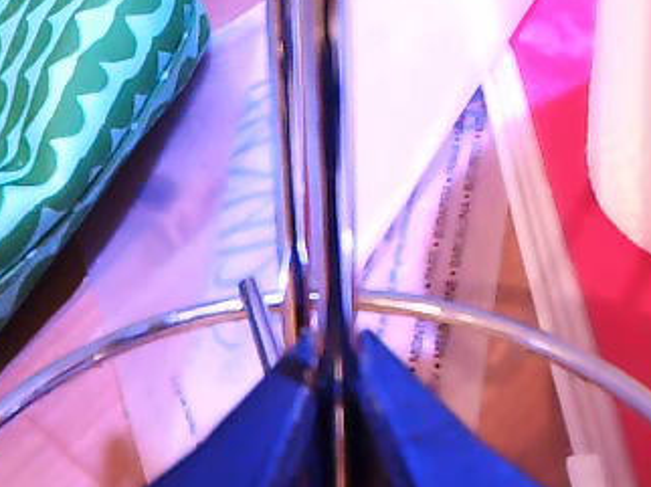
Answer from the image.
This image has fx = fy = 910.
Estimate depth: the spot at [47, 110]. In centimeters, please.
Depth: 25.3 centimeters.
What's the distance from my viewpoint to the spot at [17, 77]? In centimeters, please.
I'd estimate 27.0 centimeters.
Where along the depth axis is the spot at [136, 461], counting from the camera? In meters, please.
Around 0.232 meters.
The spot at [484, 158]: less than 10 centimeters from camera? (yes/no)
no
